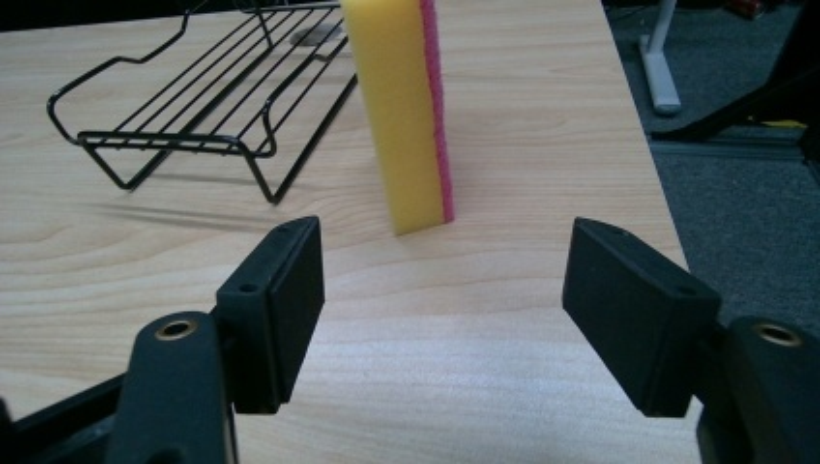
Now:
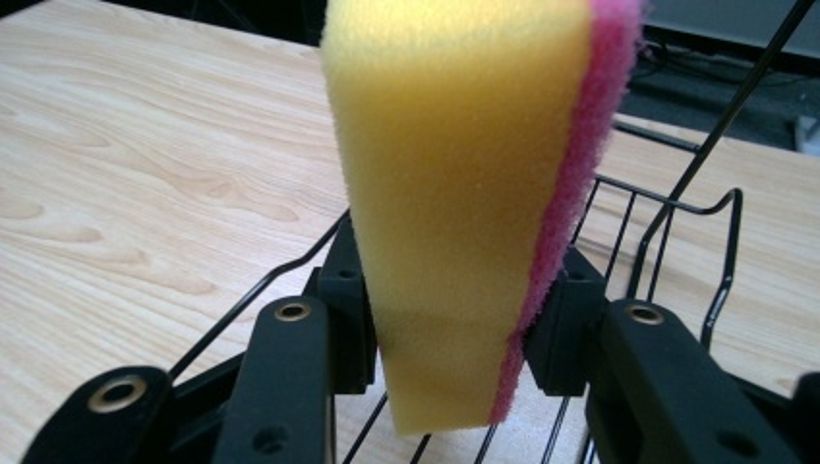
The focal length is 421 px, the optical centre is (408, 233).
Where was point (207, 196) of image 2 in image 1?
[97, 100]
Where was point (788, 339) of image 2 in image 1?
[453, 59]
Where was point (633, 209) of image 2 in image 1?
hidden
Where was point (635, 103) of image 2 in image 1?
hidden
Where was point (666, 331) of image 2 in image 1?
on the gripper
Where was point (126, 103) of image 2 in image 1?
[27, 76]
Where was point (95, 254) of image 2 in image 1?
[20, 141]
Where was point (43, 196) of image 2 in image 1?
out of view
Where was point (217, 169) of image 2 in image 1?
[103, 88]
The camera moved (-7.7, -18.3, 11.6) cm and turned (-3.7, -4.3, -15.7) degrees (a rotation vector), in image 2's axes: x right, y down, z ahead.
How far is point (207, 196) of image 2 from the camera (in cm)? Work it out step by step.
Same point in image 1: (97, 100)
Lens distortion: small
Corrected for the turn = (97, 100) rotated by (3.7, 4.3, 15.7) degrees = (184, 3)
Disparity in y = 3 − 196 = -193 px
Pixels from centre = 3 − 233 = -230 px
Depth = (focal length × move down − pixels from centre × move ahead) / disparity = (421 × (-18.3) − (-230) × 11.6) / (-193) = (-7704.3 − (-2668)) / (-193) = -5036.3 / (-193) = 26.1 cm
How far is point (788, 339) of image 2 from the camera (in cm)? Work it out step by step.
Same point in image 1: (453, 59)
Lens distortion: small
Corrected for the turn = (453, 59) rotated by (3.7, 4.3, 15.7) degrees = (538, 48)
Disparity in y = 48 − 339 = -291 px
Pixels from centre = 48 − 233 = -185 px
Depth = (focal length × move down − pixels from centre × move ahead) / disparity = (421 × (-18.3) − (-185) × 11.6) / (-291) = (-7704.3 − (-2146)) / (-291) = -5558.3 / (-291) = 19.1 cm
